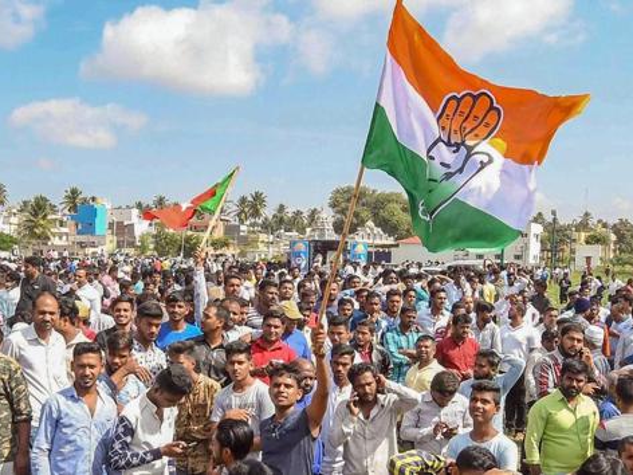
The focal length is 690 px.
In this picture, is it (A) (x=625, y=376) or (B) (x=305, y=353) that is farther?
(B) (x=305, y=353)

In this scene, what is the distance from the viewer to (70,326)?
5.99m

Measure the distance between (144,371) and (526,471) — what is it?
3653 millimetres

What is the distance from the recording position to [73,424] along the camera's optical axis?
4.16 meters

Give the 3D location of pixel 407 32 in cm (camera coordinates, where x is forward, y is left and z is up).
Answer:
(528, -69, 156)

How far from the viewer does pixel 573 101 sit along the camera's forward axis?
509 centimetres

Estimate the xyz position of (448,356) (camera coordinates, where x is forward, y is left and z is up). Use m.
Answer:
(6.75, -1.29, -1.16)

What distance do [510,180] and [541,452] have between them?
1.96m

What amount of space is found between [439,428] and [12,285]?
8425 mm

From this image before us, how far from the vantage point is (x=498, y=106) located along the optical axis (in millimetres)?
5136

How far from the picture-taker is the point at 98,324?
27.7ft

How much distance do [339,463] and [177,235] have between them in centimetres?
7481

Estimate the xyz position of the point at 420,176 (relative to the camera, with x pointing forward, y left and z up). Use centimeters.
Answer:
(515, -78, 46)

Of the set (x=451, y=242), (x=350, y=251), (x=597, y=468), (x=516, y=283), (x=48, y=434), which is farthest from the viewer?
(x=350, y=251)

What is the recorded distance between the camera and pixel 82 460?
163 inches

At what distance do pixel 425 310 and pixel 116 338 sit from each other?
5.45 m

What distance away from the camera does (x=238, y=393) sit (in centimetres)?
451

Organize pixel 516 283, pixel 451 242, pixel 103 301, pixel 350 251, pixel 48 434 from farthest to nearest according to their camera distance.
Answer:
pixel 350 251, pixel 516 283, pixel 103 301, pixel 451 242, pixel 48 434

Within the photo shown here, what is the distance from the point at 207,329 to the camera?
591 centimetres

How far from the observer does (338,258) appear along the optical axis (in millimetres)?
4045

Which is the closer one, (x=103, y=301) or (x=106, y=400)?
(x=106, y=400)

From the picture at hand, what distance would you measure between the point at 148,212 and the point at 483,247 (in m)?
11.1

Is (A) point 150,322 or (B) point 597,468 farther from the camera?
(A) point 150,322
